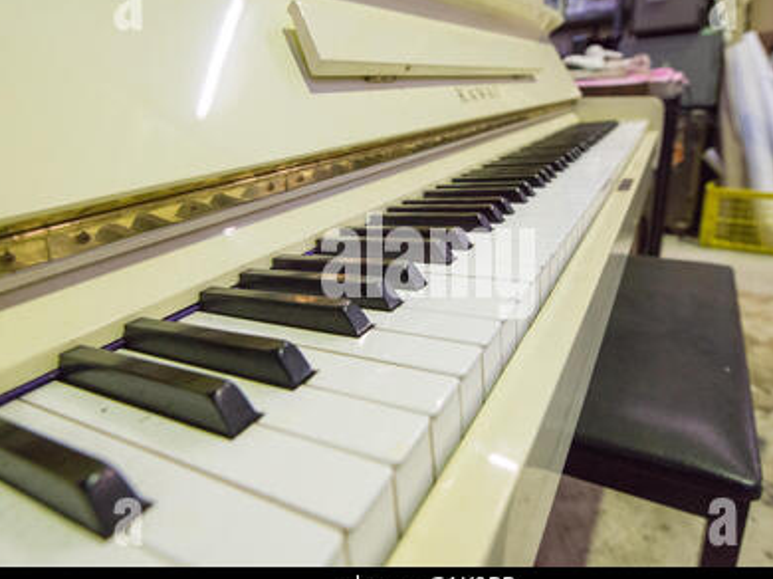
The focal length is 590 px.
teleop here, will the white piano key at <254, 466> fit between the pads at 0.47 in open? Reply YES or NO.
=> NO
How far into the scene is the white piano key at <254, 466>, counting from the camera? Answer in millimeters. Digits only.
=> 220
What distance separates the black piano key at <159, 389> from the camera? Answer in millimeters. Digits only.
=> 249
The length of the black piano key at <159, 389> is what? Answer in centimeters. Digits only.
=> 9
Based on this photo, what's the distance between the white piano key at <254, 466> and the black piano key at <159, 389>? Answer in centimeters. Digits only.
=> 6
